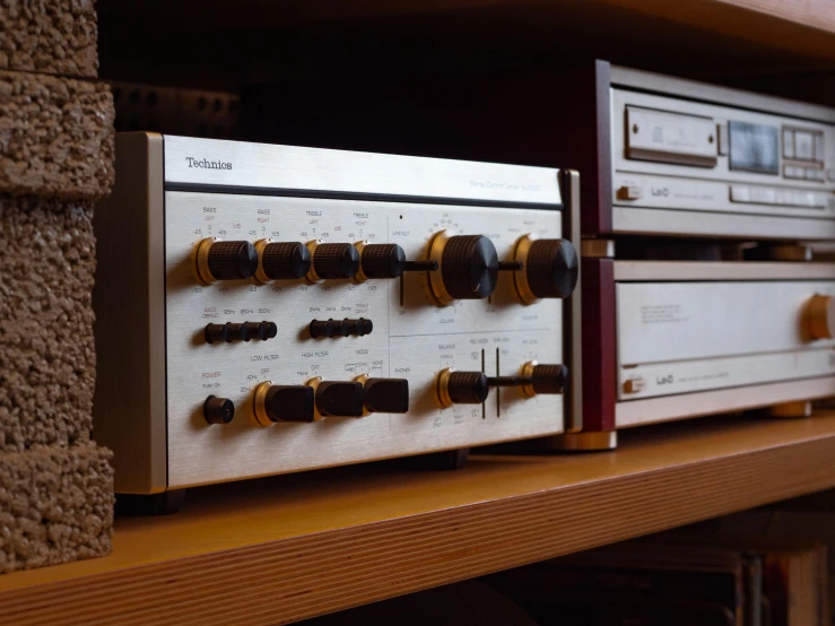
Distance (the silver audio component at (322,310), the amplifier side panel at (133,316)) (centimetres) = 11.7
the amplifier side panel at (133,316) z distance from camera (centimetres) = 88.3
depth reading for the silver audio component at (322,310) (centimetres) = 96.1
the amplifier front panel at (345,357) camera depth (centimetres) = 97.2
